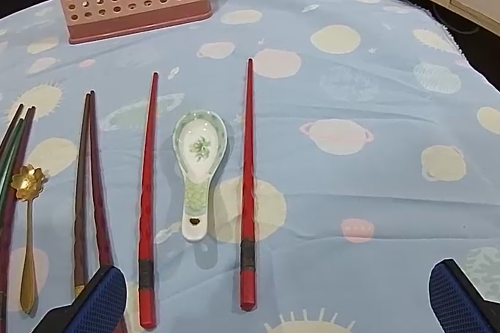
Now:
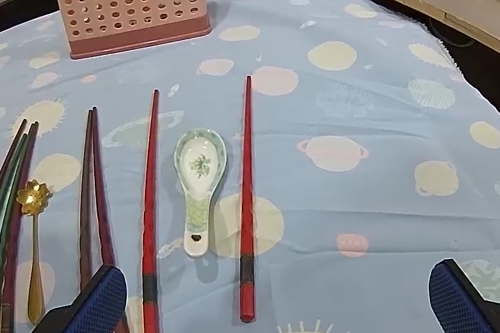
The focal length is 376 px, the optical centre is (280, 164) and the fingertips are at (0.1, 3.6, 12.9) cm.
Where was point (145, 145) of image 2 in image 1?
[143, 128]
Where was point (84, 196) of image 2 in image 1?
[80, 181]
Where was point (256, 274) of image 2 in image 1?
[257, 260]
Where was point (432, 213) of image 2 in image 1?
[440, 199]
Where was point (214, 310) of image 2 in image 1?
[213, 297]
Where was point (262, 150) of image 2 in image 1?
[264, 133]
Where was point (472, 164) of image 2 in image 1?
[479, 150]
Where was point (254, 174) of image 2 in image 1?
[255, 157]
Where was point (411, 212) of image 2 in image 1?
[418, 197]
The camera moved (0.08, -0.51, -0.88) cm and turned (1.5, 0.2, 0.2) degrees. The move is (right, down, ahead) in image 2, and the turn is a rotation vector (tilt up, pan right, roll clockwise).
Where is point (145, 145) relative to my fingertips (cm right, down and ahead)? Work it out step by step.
Match in image 1: (143, 128)
Lens distortion: small
Without the rotation = (143, 128) rotated by (-1.5, -0.2, -0.2) degrees = (142, 138)
Disparity in y = 138 - 145 = -7 px, too small to triangulate
Depth by eye ≈ 28.9 cm
Right of the camera ≈ -10.9 cm
Down from the camera ≈ -1.5 cm
From the fingertips = (right, down, depth) - fingertips = (-10.9, -1.5, 28.9) - (0.1, 3.6, 12.9) = (-11.0, -5.1, 16.0) cm
Between the fingers? no
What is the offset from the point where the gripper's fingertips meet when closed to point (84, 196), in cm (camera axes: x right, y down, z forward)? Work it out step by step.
Match in image 1: (80, 181)
Lens distortion: too large to triangulate
Depth by eye ≈ 24.6 cm
Right of the camera ≈ -14.2 cm
Down from the camera ≈ 2.4 cm
From the fingertips = (right, down, depth) - fingertips = (-14.2, 2.4, 24.6) - (0.1, 3.6, 12.9) = (-14.3, -1.2, 11.7) cm
Between the fingers? no
